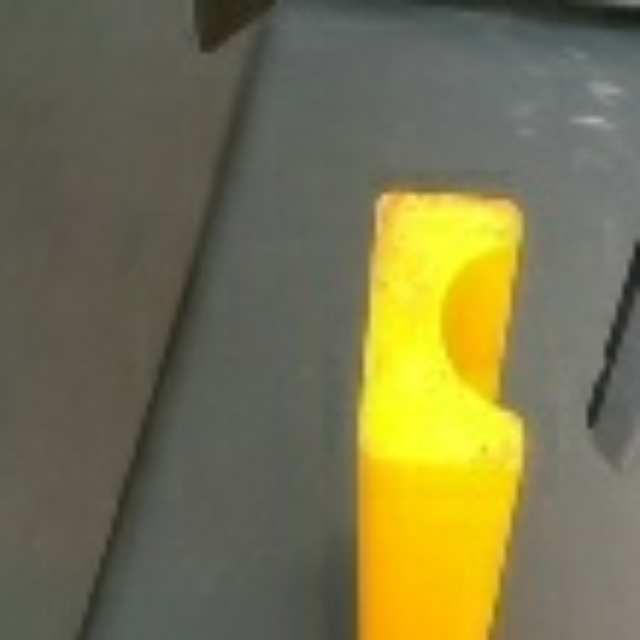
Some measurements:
Prompt: Tell me the distance between the camera and the surface at x=460, y=325.
Response: Depth: 18.7 centimeters.

Prompt: Tell me the distance between the camera and the surface at x=507, y=343.
Response: Depth: 29.3 centimeters.

Prompt: Tell me the distance between the camera and the surface at x=38, y=625.
Response: Depth: 23.5 centimeters.

Prompt: Tell me the distance between the camera and the surface at x=114, y=372.
Response: Depth: 27.1 centimeters.

Prompt: Tell me the distance between the camera and the surface at x=455, y=249.
Response: Depth: 17.9 centimeters.

